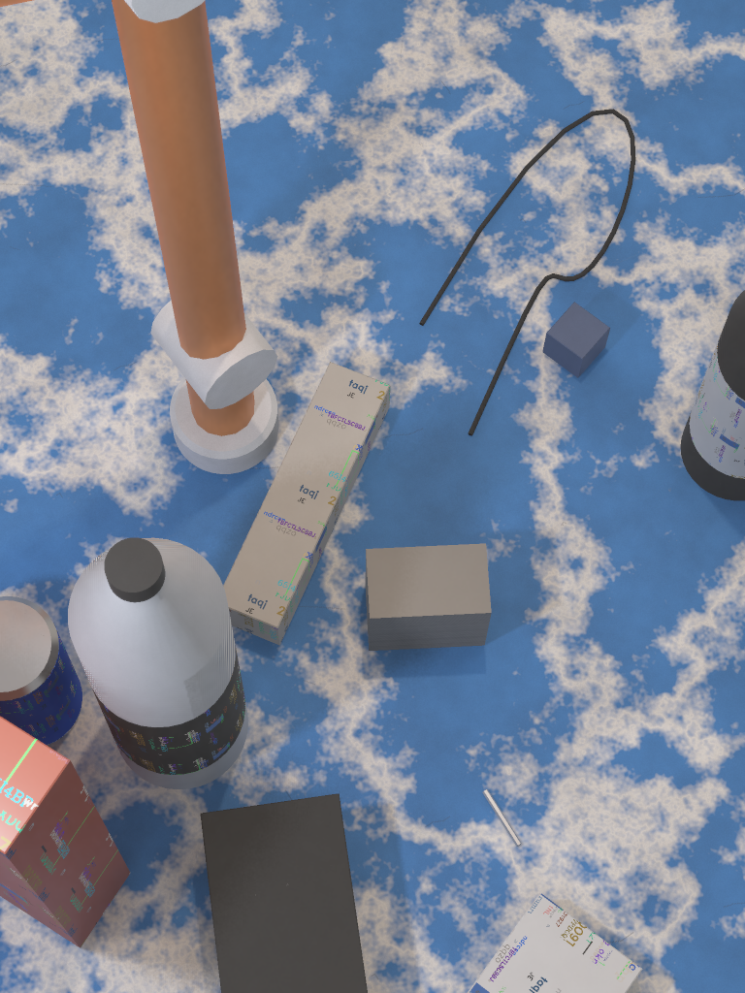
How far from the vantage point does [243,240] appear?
144.8 cm

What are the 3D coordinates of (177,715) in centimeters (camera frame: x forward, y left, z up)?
(113.8, 11.1, -12.4)

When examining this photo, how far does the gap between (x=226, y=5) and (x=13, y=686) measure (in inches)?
23.40

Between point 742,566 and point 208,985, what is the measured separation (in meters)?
0.45

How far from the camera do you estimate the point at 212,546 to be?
1362mm

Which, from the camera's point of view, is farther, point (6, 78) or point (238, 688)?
point (6, 78)

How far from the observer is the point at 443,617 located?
1.28 metres

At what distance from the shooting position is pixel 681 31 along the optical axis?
1.52 meters

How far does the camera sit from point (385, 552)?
1.29 meters

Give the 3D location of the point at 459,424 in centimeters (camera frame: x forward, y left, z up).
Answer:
(139.7, -6.1, 5.0)

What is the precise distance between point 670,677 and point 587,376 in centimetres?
22.5

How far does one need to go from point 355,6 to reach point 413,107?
0.325ft

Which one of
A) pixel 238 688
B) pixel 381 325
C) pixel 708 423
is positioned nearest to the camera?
pixel 238 688

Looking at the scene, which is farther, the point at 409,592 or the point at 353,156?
the point at 353,156

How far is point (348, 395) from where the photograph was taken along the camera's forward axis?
4.470 ft

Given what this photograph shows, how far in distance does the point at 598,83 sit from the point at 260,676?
522 millimetres

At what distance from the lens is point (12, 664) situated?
3.947 feet

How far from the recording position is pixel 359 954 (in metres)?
1.20

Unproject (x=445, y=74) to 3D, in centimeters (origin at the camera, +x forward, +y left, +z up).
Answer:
(150.2, -5.5, 31.7)

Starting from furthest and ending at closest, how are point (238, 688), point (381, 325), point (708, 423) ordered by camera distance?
1. point (381, 325)
2. point (708, 423)
3. point (238, 688)

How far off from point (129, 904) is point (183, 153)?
0.51m

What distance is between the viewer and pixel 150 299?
143.0 centimetres
